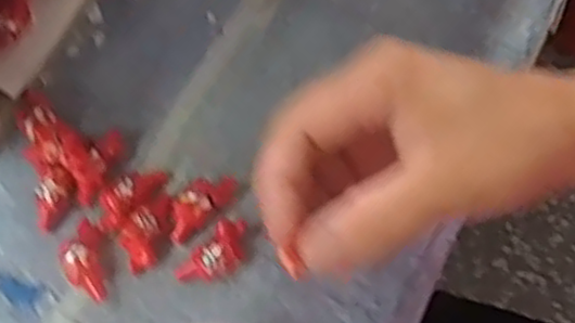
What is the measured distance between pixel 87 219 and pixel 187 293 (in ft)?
0.19

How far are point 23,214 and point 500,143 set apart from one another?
0.22m

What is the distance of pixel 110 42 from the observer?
387 millimetres

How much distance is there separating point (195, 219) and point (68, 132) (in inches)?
2.78

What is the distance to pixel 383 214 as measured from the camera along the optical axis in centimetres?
25.3

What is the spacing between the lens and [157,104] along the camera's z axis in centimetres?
37.4

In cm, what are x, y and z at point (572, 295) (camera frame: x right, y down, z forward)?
(39.4, 18.6, 105.4)

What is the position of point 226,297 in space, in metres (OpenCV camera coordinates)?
(-0.028, 0.062, 0.339)

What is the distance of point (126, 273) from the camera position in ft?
1.13

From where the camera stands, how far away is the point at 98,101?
37.5 centimetres

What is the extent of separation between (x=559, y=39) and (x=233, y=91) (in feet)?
3.00

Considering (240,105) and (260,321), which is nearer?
(260,321)

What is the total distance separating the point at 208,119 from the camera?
0.37 m

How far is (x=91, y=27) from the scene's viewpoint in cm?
39.0

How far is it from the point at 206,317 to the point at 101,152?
0.09m

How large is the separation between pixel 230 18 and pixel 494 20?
0.13 metres

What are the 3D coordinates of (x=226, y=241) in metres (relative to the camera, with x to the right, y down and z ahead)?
(-0.028, 0.036, 0.335)

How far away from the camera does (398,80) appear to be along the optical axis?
265 millimetres

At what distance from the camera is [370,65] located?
26.8cm
